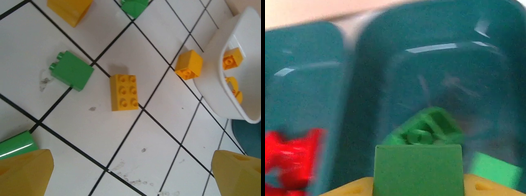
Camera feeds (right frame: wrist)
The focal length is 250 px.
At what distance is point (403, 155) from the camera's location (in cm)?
7.8

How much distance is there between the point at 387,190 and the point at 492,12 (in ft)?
0.67

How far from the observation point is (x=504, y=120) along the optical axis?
0.731ft

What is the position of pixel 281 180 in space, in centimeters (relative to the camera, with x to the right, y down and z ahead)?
(-11.7, 8.5, 25.8)

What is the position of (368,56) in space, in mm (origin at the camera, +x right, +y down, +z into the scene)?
(-28, -43, 259)

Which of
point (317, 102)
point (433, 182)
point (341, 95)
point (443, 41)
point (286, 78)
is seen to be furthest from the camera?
point (286, 78)

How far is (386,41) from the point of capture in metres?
0.27

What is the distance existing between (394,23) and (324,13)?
14.6cm

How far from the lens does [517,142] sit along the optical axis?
20.7 centimetres

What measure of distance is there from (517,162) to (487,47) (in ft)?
0.41

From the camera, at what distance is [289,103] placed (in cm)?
32.1

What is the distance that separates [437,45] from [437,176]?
221 mm

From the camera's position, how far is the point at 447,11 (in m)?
0.24

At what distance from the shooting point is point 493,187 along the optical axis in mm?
76

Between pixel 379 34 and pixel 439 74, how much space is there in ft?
0.25

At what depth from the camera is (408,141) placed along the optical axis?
0.669 feet

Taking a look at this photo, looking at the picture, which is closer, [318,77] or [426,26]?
[426,26]

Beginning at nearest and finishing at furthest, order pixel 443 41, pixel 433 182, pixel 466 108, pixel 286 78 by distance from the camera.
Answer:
pixel 433 182 → pixel 466 108 → pixel 443 41 → pixel 286 78

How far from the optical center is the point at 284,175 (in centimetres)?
25.8

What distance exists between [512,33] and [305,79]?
0.832 ft

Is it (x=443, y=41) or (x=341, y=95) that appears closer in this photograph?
(x=341, y=95)

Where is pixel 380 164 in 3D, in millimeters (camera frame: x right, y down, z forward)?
(-5, 21, 78)

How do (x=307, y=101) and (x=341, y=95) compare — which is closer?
(x=341, y=95)
